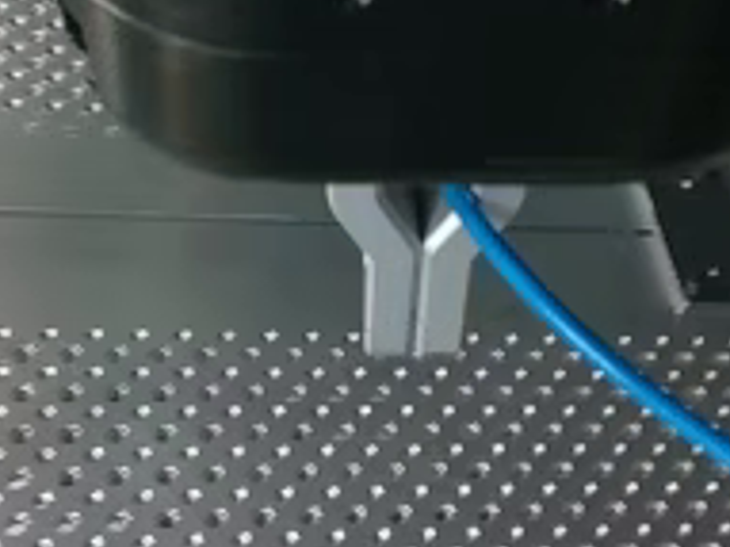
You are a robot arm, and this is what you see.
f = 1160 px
The actual distance between point (154, 185) and point (674, 372) is close to twenty-seven centimetres.
The depth of point (154, 185) is fifty-eight centimetres.
The z-distance from the camera to point (82, 353) is fifty-one centimetres.
A straight line from point (464, 506) to point (403, 415) would be five centimetres long.
The image puts point (724, 518) at a depth of fifty-four centimetres.
